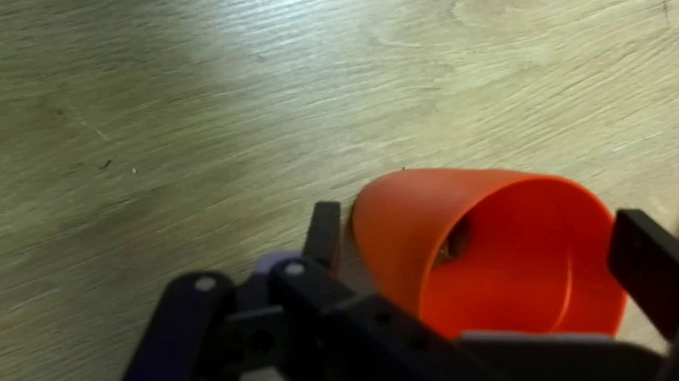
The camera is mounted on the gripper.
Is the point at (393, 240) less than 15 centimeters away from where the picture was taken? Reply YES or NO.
NO

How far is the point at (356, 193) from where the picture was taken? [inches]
About 11.0 inches from the camera.

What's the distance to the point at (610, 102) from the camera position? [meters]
Looks like 0.312 meters.

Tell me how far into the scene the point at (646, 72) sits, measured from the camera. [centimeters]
The camera is 31.6 centimeters from the point at (646, 72).

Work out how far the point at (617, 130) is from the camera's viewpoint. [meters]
The camera is 0.316 meters from the point at (617, 130).

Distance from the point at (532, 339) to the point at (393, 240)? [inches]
Around 4.3 inches.

